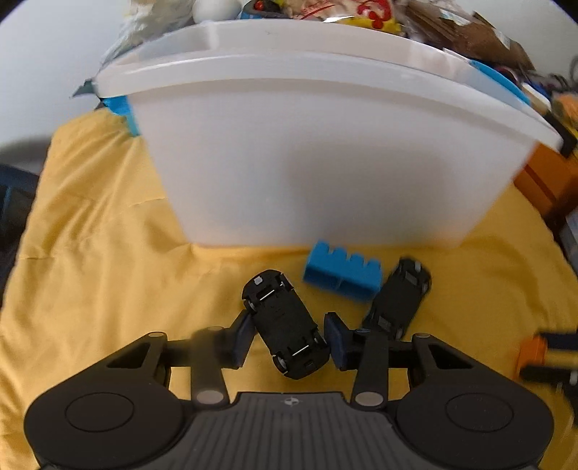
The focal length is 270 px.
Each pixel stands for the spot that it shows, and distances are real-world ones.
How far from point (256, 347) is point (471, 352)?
0.513ft

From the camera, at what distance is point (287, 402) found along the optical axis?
6.0cm

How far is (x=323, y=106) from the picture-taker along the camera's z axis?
103 millimetres

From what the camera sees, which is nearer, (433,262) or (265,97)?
(265,97)

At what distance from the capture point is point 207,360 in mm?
77

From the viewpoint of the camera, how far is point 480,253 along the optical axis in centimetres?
20.8

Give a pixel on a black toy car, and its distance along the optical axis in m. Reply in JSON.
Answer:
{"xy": [285, 325], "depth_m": 0.139}

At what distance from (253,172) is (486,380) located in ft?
0.449

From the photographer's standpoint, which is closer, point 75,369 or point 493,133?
point 493,133

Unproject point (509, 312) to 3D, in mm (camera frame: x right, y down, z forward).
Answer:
(196, 49, 175)

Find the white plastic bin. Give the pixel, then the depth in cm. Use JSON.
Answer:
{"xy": [325, 162], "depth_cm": 13.2}

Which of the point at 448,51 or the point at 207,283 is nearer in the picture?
the point at 207,283

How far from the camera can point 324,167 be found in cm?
13.6

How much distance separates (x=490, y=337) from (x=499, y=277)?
0.064 m

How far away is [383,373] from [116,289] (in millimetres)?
179

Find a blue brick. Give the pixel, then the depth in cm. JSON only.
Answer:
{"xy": [343, 276], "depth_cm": 16.7}

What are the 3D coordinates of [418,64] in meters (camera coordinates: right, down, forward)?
(0.136, -0.201, 0.204)

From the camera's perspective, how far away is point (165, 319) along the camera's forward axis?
157 millimetres

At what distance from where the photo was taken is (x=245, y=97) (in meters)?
0.098

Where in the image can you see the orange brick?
(529, 355)

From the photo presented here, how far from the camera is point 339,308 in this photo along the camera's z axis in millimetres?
177
